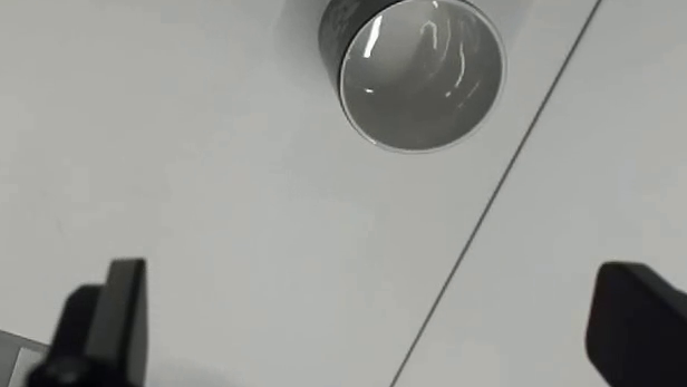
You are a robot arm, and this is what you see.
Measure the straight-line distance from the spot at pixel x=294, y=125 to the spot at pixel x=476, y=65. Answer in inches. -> 4.8 inches
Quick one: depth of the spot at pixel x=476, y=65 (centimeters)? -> 47.0 centimeters
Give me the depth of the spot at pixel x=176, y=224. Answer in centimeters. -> 54.5 centimeters
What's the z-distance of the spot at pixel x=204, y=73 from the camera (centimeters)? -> 50.8 centimeters
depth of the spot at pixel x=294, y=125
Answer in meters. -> 0.529 meters
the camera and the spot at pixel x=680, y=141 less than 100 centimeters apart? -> yep
